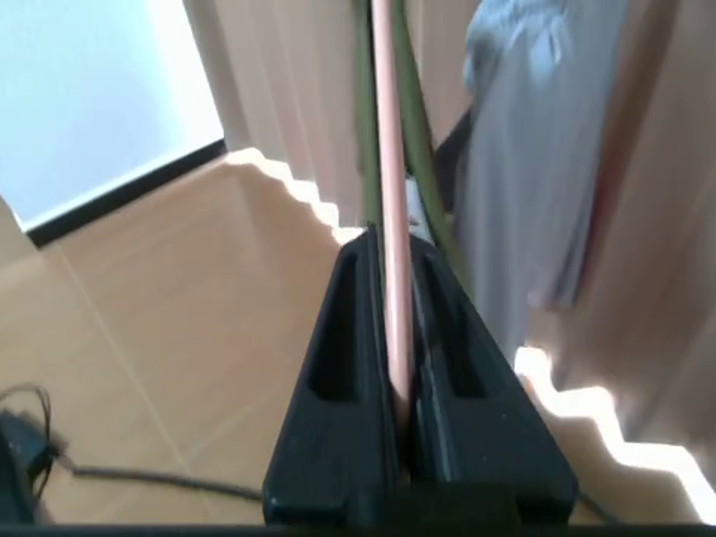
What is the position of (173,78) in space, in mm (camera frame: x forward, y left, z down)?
(1934, 743, -764)

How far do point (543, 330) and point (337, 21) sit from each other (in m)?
0.753

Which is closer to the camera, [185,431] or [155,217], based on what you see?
[185,431]

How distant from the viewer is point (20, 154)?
174.1cm

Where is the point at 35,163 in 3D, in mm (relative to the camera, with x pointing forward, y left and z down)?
(1789, 1213, -394)

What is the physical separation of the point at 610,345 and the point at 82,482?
1.252 metres

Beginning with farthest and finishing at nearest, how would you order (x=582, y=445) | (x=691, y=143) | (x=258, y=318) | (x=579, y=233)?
(x=258, y=318)
(x=582, y=445)
(x=579, y=233)
(x=691, y=143)

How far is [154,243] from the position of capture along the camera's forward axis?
173.5 centimetres

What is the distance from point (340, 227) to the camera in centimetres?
151.7

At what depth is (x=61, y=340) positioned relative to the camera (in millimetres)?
1506

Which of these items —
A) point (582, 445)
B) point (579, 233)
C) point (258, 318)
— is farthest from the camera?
point (258, 318)

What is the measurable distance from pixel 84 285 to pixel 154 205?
0.405 metres

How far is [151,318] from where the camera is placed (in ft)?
4.961

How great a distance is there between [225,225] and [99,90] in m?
0.725

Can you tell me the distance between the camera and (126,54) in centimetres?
177.7

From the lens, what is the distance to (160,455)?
1.207m

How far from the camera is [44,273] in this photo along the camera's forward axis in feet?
5.671

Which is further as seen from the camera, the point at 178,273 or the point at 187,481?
the point at 178,273

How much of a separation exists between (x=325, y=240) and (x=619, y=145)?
1.029 metres

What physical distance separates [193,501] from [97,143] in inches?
57.14

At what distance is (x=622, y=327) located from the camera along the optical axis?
875 mm

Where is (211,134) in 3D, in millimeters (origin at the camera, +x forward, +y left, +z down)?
(2153, 658, -594)
